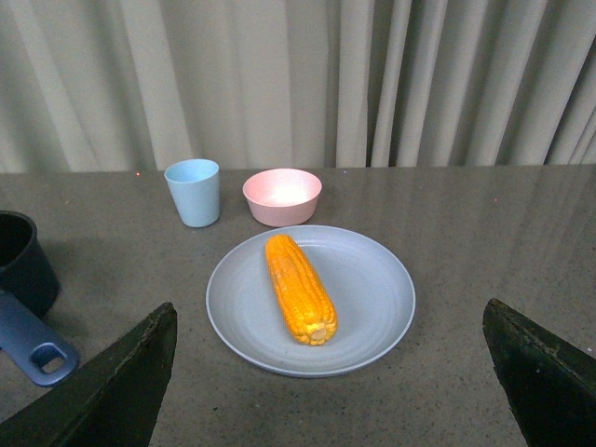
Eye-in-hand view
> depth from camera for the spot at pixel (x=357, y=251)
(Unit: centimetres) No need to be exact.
47
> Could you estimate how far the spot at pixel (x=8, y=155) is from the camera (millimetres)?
712
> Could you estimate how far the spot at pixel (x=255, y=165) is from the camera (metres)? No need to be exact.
0.73
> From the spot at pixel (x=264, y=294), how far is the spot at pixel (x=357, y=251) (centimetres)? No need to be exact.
13
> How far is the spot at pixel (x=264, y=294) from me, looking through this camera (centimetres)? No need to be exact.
43
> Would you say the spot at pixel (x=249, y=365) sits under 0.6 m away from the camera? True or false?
true
